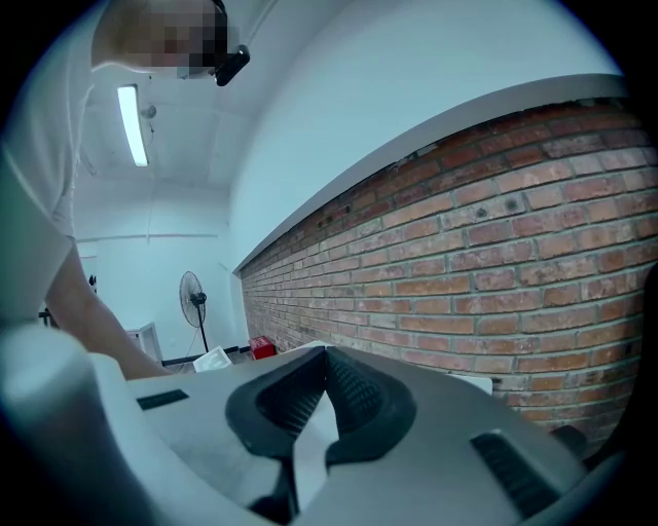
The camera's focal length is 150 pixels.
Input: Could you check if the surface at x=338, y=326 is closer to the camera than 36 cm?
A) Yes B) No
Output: B
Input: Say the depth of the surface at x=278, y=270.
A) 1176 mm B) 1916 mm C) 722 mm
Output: A
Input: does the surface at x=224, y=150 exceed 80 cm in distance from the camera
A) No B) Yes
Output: B
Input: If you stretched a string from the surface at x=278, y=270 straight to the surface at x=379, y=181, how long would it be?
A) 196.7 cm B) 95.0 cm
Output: B
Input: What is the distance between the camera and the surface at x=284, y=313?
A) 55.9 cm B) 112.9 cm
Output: B
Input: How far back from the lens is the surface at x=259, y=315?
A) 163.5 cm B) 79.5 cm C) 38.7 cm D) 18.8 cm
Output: A
